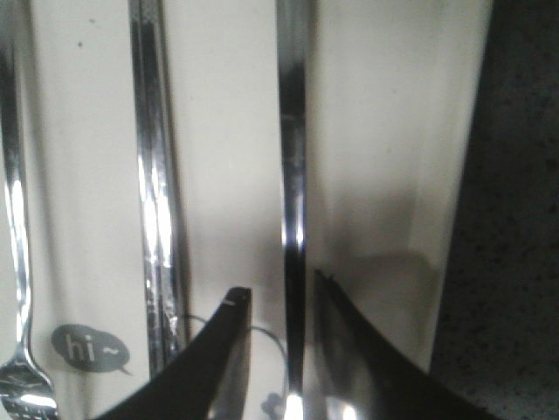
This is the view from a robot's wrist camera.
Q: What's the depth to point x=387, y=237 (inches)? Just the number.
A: 4.8
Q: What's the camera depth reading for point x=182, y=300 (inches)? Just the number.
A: 5.7
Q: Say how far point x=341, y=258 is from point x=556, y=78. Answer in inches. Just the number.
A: 2.8
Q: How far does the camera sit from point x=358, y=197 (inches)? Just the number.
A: 4.8
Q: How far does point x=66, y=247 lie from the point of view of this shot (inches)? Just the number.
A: 6.0
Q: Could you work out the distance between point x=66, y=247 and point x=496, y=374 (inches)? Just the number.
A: 5.6
